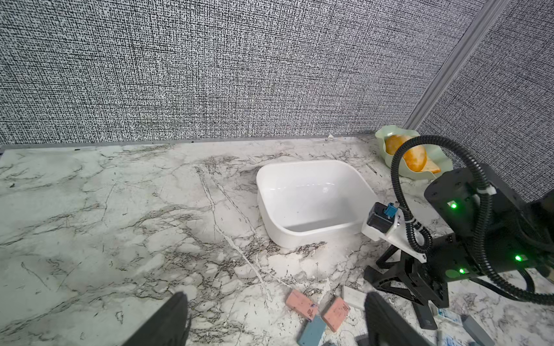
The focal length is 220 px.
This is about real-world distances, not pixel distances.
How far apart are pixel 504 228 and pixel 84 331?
484mm

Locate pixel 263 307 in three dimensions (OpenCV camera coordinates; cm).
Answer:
(-2.0, 18.4, 31.7)

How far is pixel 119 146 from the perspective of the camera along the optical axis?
0.459 m

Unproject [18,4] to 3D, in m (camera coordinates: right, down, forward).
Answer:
(-0.392, -0.239, 0.328)

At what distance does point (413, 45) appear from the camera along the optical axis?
65.6 cm

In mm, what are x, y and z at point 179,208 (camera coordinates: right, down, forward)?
(-178, 61, 393)

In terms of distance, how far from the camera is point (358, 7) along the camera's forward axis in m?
0.526

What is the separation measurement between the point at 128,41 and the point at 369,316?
528 mm

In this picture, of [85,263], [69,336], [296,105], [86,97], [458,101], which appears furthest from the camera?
[458,101]

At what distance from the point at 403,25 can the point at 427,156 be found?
33.7 cm

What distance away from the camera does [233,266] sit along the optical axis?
1.138 feet

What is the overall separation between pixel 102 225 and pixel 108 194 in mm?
60

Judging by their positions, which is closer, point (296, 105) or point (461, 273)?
point (461, 273)

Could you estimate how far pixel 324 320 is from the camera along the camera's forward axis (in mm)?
322

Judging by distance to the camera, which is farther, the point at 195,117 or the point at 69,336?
the point at 195,117

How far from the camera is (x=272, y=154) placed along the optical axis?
56.7 cm

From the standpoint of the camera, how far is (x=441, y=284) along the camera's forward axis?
298 millimetres

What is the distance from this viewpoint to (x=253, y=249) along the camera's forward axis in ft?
1.229

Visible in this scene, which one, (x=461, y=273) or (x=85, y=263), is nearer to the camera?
(x=461, y=273)

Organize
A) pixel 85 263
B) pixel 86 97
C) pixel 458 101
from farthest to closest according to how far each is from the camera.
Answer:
pixel 458 101, pixel 86 97, pixel 85 263

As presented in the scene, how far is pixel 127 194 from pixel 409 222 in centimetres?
45.5

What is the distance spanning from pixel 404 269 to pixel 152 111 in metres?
0.557

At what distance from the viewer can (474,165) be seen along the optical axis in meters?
0.227
